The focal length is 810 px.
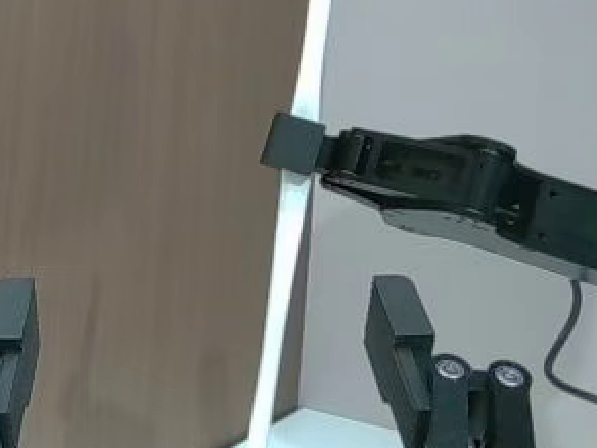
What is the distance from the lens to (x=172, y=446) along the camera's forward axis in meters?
0.639

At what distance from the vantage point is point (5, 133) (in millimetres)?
420

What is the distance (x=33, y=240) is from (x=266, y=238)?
318 millimetres

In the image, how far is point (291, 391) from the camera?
33.07 inches

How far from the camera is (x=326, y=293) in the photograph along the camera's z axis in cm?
83.3

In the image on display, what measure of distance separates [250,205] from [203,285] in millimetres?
94

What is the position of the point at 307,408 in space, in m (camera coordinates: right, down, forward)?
(0.007, 0.186, 0.853)

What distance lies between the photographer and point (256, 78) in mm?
687

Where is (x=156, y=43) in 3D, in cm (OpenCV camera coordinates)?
(-9.8, -12.5, 54.5)

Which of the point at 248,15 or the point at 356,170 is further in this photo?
the point at 248,15

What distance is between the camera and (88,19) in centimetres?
47.6

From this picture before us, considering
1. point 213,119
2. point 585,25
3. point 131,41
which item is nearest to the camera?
point 131,41

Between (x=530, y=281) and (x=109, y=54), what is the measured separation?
17.59 inches

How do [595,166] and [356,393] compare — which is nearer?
[595,166]

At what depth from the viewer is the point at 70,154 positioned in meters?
0.475

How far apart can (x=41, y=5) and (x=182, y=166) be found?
19.0cm

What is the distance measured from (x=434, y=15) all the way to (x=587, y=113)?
0.529ft

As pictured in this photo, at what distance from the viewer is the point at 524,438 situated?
6.13 inches

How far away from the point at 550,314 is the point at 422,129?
198 mm

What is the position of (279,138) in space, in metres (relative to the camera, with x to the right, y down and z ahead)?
(-0.007, -0.030, 0.280)

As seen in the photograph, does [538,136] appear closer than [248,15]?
No

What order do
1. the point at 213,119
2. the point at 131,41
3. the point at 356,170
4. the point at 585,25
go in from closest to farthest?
the point at 356,170 → the point at 131,41 → the point at 213,119 → the point at 585,25

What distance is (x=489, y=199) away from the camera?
25.8 cm
